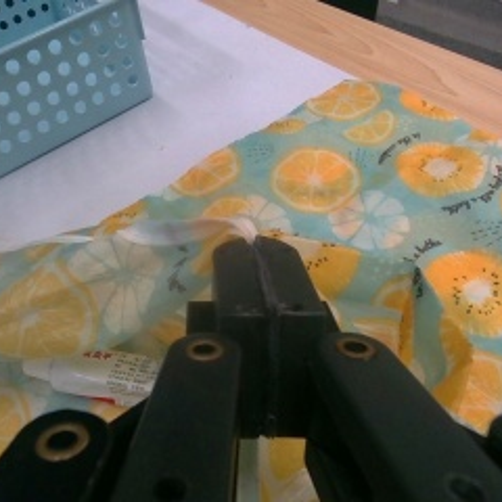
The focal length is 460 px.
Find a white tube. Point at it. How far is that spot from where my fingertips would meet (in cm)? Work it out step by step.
Where the fingertips would meet: at (246, 277), depth ≈ 11.2 cm
White tube: at (93, 375), depth ≈ 20.0 cm
Forward = object depth - fingertip depth = 20.0 - 11.2 = 8.8 cm
Right of the fingertips ≈ -6.0 cm
Down from the fingertips ≈ 4.8 cm
Straight-line distance = √(forward² + right² + down²) = √(8.8² + (-6.0)² + 4.8²) = 11.7 cm
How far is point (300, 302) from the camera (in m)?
0.084
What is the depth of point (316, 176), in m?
0.275
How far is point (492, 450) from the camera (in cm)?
5.7
